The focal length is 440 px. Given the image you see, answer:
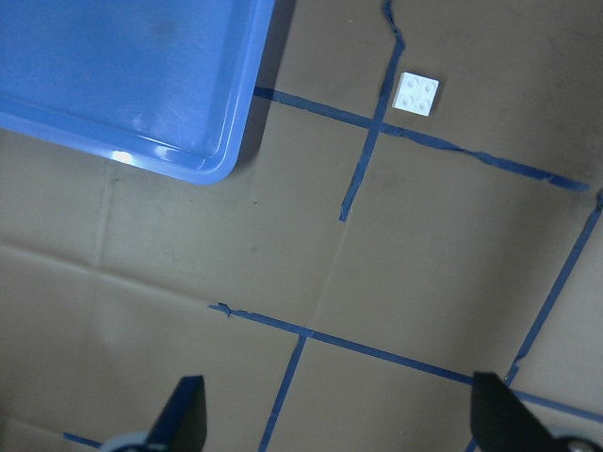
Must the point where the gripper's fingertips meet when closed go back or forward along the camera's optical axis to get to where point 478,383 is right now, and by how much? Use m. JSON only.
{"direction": "back", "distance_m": 0.020}

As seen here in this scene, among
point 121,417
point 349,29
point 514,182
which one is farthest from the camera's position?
point 121,417

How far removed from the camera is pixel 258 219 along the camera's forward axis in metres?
0.461

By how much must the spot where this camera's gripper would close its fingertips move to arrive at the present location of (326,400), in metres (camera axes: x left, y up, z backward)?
(-0.012, -0.153, -0.362)

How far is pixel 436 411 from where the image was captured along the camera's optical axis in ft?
1.697

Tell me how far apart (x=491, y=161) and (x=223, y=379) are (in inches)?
15.25

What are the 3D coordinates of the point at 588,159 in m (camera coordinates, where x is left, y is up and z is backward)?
(-0.274, 0.062, -0.423)

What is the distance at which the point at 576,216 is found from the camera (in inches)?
17.31

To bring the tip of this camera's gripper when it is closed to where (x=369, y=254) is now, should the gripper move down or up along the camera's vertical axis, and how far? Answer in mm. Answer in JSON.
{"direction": "up", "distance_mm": 26}

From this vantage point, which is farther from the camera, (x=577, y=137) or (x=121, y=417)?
(x=121, y=417)

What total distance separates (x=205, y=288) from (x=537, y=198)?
0.362 m

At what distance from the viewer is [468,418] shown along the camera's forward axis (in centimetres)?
51.8

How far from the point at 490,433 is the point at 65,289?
0.498 metres

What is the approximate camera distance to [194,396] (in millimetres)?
131

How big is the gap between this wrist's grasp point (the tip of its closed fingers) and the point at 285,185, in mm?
307

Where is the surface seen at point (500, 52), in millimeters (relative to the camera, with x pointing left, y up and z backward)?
(-178, 157, -400)

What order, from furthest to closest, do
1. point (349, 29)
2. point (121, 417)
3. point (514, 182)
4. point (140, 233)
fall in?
point (121, 417), point (140, 233), point (514, 182), point (349, 29)

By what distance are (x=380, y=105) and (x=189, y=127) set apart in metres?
0.189

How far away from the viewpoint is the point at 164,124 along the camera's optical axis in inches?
17.19

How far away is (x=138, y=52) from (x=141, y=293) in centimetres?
25.8

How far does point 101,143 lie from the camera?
0.417m

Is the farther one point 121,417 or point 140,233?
point 121,417

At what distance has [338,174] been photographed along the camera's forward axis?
17.40 inches

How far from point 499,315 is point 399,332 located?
0.363 feet

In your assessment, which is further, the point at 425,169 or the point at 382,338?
the point at 382,338

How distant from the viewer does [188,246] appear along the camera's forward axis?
1.558ft

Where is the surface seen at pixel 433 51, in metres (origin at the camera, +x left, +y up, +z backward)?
(-0.117, 0.159, -0.403)
